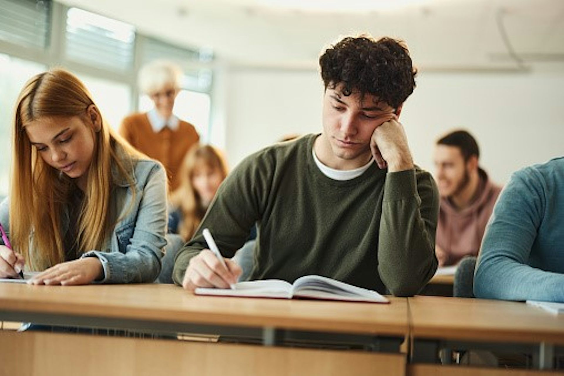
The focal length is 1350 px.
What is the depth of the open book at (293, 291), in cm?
217.9
